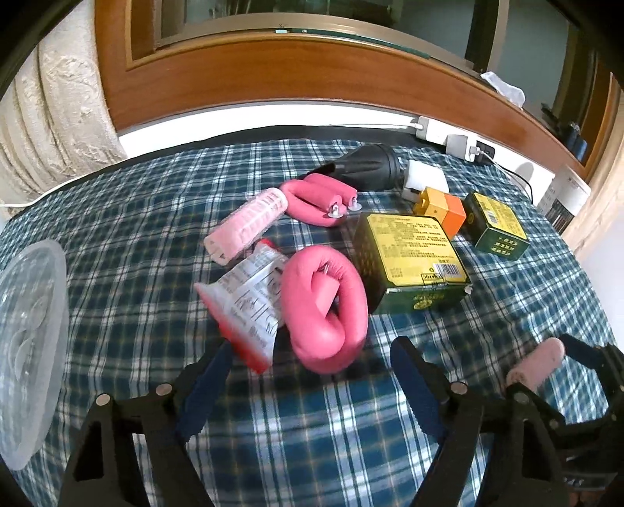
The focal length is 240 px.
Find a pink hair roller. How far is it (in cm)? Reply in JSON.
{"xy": [326, 340], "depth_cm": 10.0}
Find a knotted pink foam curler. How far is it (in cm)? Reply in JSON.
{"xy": [312, 204], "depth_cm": 19.0}
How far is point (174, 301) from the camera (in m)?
0.14
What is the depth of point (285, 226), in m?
0.19
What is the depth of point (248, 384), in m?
0.12
